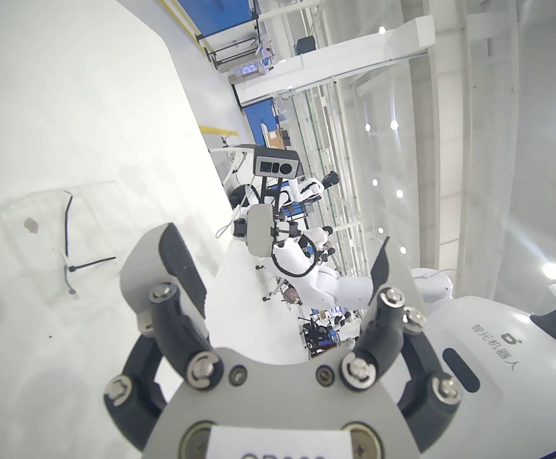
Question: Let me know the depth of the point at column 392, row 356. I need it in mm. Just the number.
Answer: 66

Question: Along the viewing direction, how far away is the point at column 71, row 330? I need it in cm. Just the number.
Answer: 17.3

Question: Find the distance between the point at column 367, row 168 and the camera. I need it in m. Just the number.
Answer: 5.743

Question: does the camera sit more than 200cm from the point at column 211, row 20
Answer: Yes

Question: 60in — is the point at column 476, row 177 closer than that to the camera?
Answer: No

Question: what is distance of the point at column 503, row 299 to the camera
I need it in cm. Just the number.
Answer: 348.6

